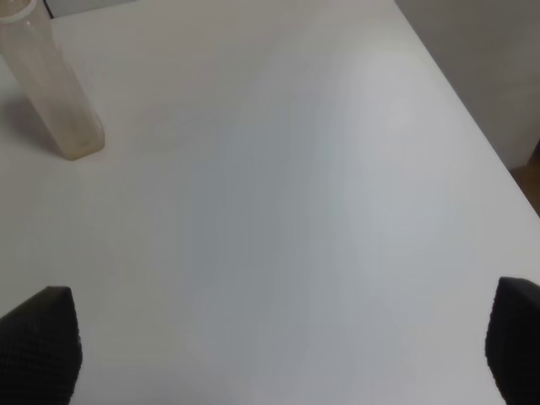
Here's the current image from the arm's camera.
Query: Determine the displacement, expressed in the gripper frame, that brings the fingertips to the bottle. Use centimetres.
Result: 18 cm left / 0 cm up / 34 cm forward
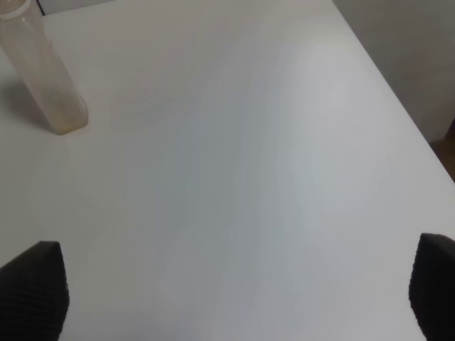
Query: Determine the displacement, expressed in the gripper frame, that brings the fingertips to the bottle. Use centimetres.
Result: 18 cm left / 0 cm up / 34 cm forward
